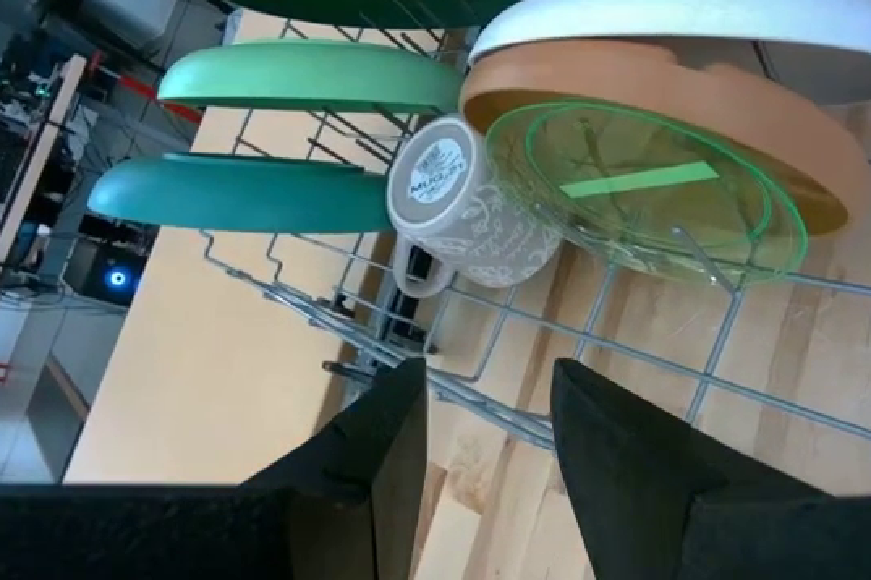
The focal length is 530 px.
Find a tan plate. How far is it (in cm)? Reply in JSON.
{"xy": [622, 72], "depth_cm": 18.6}
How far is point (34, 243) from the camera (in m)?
2.79
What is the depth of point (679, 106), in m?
0.18
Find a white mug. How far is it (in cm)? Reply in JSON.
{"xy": [457, 217], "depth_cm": 32.4}
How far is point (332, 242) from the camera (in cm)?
63.9
